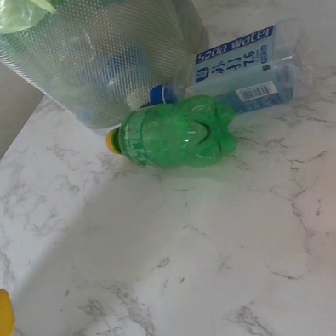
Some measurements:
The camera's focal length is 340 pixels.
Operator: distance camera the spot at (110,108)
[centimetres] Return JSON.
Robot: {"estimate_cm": 38.3}
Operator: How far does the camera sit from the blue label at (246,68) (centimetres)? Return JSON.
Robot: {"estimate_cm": 27.8}
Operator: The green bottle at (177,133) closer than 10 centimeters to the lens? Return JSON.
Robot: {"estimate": false}
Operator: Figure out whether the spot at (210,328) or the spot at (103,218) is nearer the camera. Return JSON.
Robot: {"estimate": "spot at (210,328)"}
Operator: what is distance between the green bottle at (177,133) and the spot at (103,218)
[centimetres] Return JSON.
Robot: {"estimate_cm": 14.1}
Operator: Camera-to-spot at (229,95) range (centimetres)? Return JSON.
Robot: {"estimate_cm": 29.9}
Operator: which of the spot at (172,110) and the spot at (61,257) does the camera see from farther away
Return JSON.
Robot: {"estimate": "spot at (61,257)"}
